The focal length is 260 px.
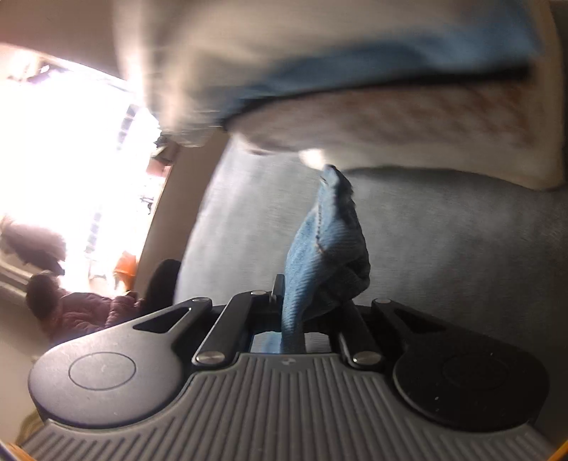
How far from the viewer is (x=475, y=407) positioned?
38mm

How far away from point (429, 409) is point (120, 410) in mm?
66

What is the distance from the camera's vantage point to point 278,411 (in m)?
0.046

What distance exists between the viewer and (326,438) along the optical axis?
0.127 feet

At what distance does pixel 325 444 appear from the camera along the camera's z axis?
3.8cm

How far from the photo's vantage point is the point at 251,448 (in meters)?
0.037

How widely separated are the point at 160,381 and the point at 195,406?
0.038 feet

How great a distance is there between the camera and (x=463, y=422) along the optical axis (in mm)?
36

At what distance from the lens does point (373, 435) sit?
1.52 inches

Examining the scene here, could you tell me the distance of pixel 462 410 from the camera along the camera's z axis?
0.039 m

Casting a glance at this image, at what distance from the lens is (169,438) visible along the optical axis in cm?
3.6

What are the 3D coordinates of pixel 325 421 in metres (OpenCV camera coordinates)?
(0.007, 0.037, 0.043)

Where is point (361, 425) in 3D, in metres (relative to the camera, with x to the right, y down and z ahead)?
(0.014, 0.037, 0.041)

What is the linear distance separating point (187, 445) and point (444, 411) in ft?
0.172

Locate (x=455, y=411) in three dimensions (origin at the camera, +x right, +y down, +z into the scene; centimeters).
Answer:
(3.6, 3.7, 3.9)

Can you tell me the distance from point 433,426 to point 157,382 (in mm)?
62
